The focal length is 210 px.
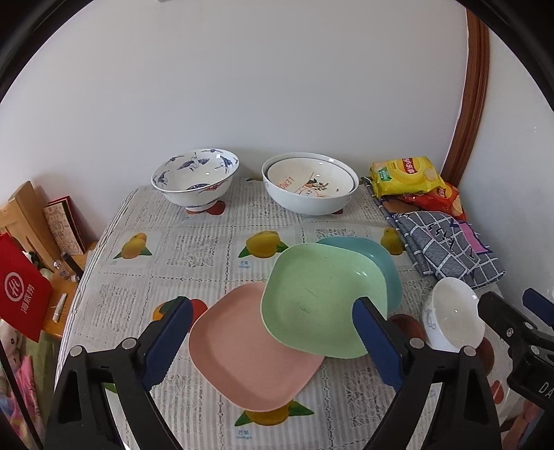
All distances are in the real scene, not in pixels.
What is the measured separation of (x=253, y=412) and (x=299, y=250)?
0.210 metres

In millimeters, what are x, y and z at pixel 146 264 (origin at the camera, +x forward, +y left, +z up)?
(313, 214, -40)

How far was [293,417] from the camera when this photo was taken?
0.580 feet

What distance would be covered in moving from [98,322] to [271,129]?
0.516 m

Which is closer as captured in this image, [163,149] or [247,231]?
[247,231]

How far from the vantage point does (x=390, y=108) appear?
407 millimetres

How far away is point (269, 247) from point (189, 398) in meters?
0.251

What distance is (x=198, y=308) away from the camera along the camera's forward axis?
0.271m

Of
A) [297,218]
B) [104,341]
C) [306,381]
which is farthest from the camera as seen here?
[297,218]

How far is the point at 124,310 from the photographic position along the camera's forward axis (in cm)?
25.3

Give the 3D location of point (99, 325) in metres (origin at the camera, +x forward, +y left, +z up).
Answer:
(0.227, 0.269, -0.130)

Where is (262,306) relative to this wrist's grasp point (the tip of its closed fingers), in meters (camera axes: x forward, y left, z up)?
(0.086, 0.011, -0.033)

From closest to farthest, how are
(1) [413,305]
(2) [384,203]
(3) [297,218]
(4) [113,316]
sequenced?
(4) [113,316] → (1) [413,305] → (3) [297,218] → (2) [384,203]

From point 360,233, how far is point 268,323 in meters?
0.253

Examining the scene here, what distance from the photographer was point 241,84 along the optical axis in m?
0.359

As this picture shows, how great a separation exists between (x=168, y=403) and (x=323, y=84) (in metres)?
0.622

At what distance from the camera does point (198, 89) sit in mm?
351

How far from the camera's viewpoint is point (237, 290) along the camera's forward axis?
0.264 metres

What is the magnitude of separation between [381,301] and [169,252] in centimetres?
33.0

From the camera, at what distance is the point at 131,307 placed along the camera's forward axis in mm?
259

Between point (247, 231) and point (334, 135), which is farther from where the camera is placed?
point (334, 135)

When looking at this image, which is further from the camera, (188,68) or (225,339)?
(188,68)

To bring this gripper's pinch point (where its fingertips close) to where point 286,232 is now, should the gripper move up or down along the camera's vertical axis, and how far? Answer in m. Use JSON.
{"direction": "up", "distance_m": 0.050}

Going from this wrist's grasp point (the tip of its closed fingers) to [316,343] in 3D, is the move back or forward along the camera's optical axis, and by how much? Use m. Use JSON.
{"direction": "forward", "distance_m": 0.071}

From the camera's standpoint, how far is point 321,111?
1.377 ft

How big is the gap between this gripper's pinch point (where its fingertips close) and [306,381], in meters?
0.132

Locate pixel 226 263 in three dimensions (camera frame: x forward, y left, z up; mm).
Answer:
(324, 73, -34)
